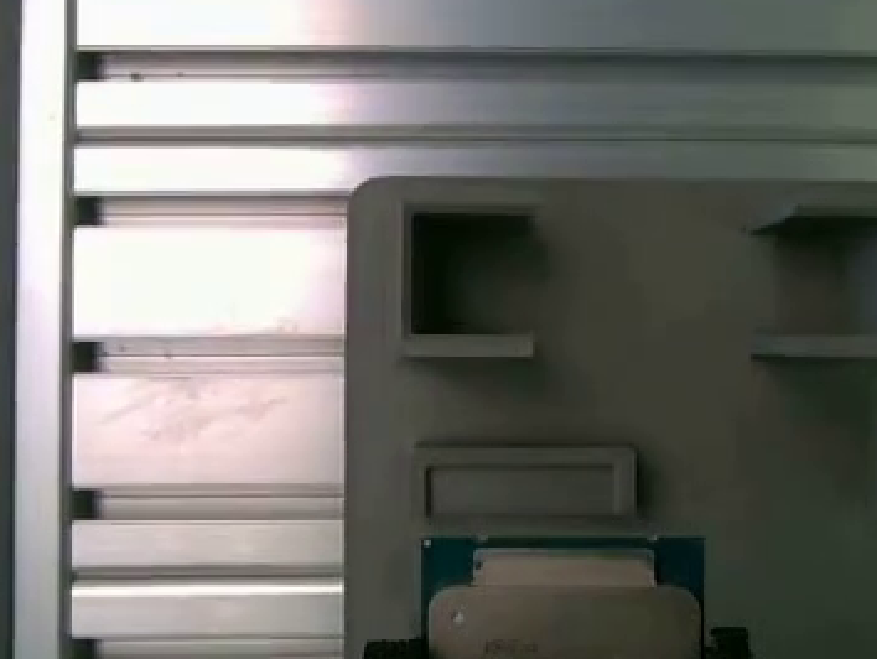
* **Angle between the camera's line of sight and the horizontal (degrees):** 88°
